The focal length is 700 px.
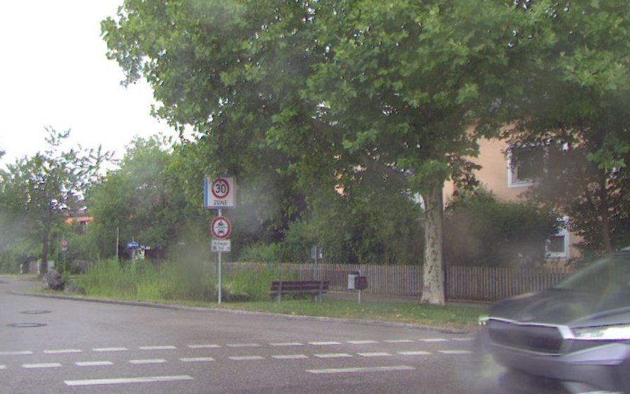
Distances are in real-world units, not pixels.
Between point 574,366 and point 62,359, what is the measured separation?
5.71m

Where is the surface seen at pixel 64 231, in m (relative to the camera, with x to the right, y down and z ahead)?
(-19.39, 2.49, 51.98)

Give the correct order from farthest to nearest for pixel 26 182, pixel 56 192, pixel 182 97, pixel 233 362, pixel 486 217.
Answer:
pixel 56 192, pixel 26 182, pixel 486 217, pixel 182 97, pixel 233 362

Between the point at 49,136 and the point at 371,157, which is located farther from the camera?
the point at 49,136

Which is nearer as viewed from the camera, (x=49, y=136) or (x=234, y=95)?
(x=234, y=95)

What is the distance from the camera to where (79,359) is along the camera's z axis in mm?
8473

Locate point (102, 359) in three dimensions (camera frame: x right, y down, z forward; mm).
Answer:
(-2654, 1950, 8400)

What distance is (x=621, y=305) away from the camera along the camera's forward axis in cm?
704

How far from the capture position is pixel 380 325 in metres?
13.4

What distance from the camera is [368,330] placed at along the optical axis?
41.1ft

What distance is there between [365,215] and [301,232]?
11.3ft

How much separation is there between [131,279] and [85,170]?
18.6m

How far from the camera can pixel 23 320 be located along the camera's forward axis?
12524 millimetres

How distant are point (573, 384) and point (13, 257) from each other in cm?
6097

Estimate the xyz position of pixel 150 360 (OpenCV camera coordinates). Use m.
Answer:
(-2.06, 1.96, 8.52)

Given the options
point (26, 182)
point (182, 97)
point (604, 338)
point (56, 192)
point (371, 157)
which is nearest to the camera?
point (604, 338)

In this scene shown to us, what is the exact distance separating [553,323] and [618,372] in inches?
28.0

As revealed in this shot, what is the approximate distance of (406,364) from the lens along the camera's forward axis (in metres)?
9.07

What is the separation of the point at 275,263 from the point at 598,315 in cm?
2376

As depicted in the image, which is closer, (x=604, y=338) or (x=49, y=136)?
(x=604, y=338)

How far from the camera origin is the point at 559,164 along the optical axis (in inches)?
739

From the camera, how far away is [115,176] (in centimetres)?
4326

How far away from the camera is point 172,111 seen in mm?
16902
